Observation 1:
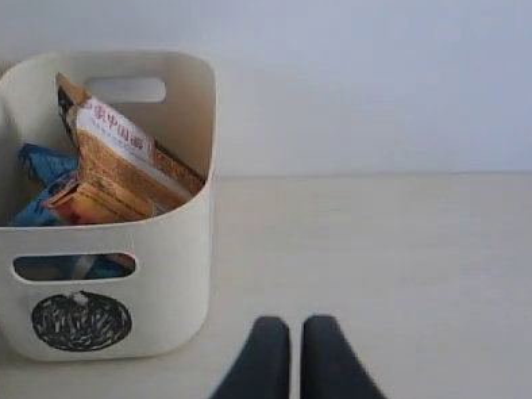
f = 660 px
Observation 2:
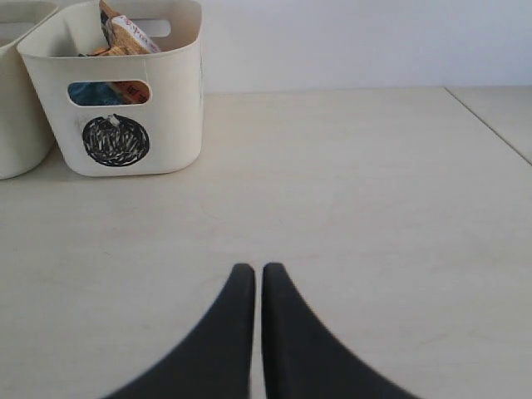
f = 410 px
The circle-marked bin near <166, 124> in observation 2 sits 43.8 cm from the camera.
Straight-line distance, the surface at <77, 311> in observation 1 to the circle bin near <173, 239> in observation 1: 9.4 cm.
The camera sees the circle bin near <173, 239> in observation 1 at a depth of 44.2 cm.
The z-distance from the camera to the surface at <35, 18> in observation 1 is 59.3 cm.
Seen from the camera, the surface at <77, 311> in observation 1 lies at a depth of 47.6 cm.
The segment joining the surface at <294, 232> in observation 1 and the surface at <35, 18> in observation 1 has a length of 29.8 cm.
